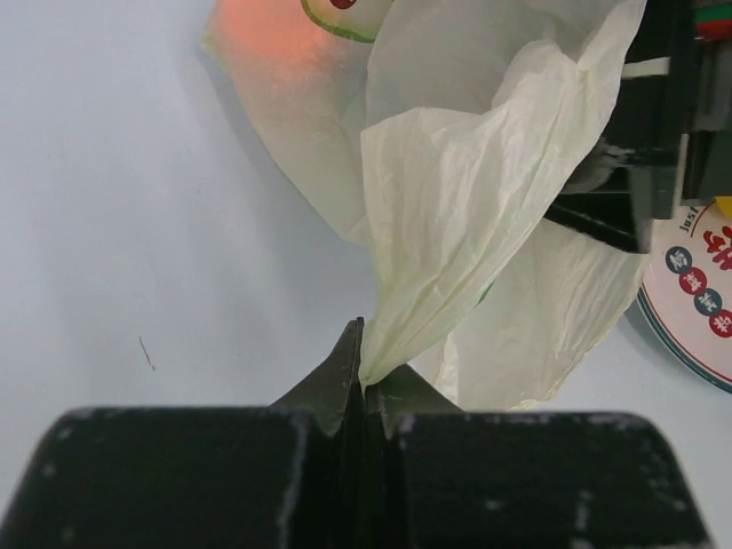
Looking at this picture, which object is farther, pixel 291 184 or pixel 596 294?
pixel 291 184

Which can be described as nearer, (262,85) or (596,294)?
(596,294)

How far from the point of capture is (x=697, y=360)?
26.9cm

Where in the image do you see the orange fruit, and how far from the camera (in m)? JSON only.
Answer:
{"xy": [269, 46], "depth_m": 0.309}

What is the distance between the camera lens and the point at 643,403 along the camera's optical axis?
28.3 cm

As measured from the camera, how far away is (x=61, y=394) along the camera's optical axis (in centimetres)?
29.1

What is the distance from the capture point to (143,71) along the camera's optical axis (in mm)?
311

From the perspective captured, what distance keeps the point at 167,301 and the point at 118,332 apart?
0.04m

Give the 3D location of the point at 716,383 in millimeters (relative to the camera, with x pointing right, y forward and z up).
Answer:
(211, 266, -65)

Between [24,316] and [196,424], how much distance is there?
33.5 centimetres

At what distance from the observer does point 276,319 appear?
11.55 inches

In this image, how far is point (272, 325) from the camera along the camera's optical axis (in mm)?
293

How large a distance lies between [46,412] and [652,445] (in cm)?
35.2

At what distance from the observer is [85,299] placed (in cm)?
29.6

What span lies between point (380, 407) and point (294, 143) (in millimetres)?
253

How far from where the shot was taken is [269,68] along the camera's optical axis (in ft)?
1.01

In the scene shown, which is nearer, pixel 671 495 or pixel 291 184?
pixel 671 495

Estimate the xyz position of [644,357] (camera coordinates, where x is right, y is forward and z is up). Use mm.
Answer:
(180, 286, -53)
